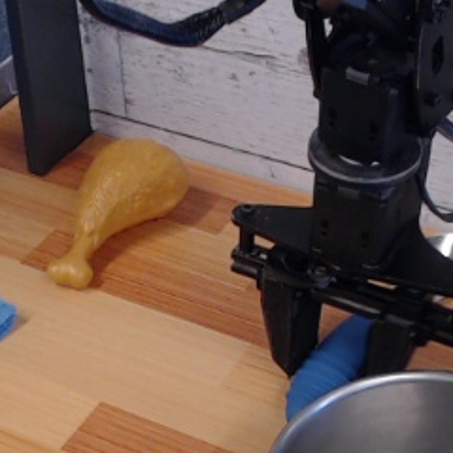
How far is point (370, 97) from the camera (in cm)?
37.7
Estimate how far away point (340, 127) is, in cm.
39.2
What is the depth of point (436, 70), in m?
0.379
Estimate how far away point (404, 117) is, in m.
0.387
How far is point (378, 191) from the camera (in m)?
0.396
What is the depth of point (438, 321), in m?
0.436
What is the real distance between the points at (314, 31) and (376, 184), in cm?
5.5
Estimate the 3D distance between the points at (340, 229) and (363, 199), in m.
0.018
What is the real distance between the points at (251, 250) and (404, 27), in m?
0.136
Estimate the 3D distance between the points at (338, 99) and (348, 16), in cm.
4.6
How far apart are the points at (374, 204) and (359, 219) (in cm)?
1.0
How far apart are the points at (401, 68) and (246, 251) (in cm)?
11.1
